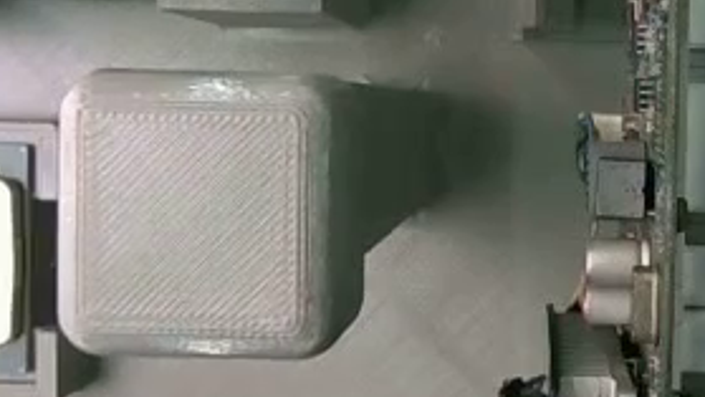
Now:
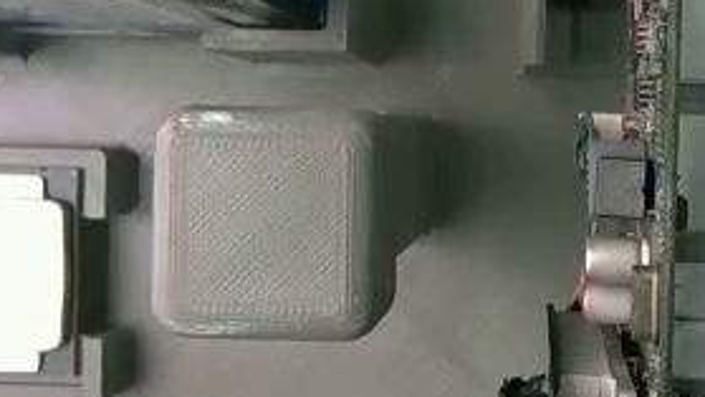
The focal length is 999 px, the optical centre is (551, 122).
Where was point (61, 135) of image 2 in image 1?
[10, 107]
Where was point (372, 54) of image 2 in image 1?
[352, 16]
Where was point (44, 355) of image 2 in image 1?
out of view
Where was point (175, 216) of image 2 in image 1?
[83, 208]
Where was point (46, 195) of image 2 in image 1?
out of view
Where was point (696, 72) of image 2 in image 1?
out of view
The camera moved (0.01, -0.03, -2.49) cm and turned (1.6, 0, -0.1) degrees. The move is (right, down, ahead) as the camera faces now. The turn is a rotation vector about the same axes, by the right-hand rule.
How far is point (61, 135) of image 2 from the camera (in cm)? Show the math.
In image 1: (10, 107)
Lens distortion: small
Corrected for the turn = (10, 107) rotated by (-1.6, 0, 0.1) degrees = (10, 134)
Parallax in x = 10 - 61 = -51 px
Pixels from centre = 10 - 551 = -541 px
Depth = (focal length · move right - pixels from centre · move ahead) / parallax = (999 · 0.01 - (-541) · (-2.49)) / (-51) = (9.99 - 1347.09) / (-51) = -1337.1 / (-51) = 26.2 cm
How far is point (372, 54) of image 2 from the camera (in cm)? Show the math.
In image 1: (352, 16)
Lens distortion: small
Corrected for the turn = (352, 16) rotated by (-1.6, 0, 0.1) degrees = (353, 44)
Parallax in x = 353 - 372 = -19 px
Pixels from centre = 353 - 551 = -198 px
Depth = (focal length · move right - pixels from centre · move ahead) / parallax = (999 · 0.01 - (-198) · (-2.49)) / (-19) = (9.99 - 493.02) / (-19) = -483.03 / (-19) = 25.4 cm
